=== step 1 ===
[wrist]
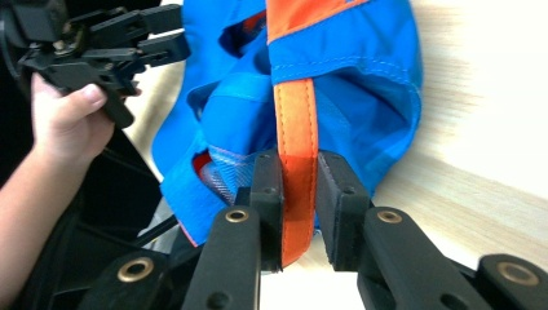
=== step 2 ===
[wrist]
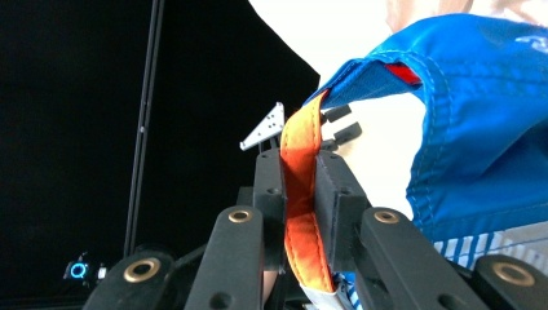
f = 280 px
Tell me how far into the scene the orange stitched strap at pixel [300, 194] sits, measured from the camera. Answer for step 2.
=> About 12.9 cm
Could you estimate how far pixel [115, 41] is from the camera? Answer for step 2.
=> About 105.8 cm
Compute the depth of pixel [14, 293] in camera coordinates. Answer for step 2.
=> About 109.8 cm
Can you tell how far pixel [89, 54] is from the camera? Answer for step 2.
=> About 103.9 cm
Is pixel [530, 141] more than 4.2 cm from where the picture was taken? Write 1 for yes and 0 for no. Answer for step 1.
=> 1
